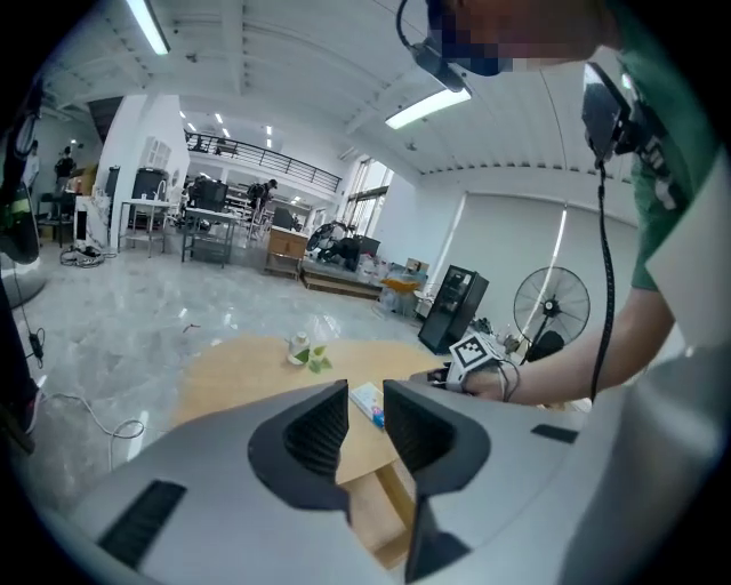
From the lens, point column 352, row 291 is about 3.13m away.
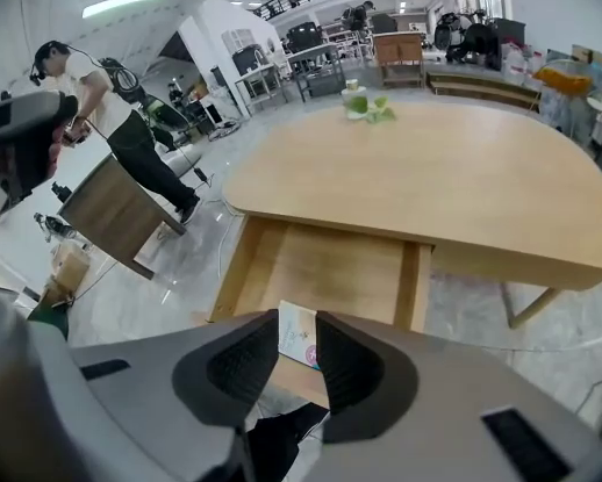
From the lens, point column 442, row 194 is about 0.19m away.
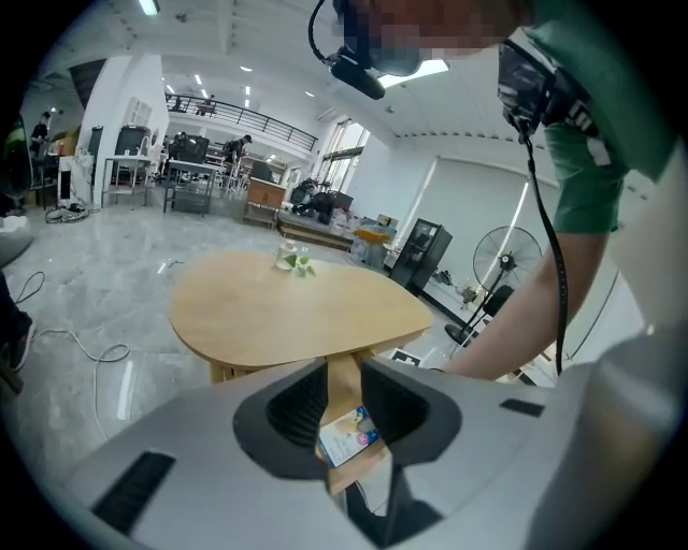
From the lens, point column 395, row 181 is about 3.29m away.
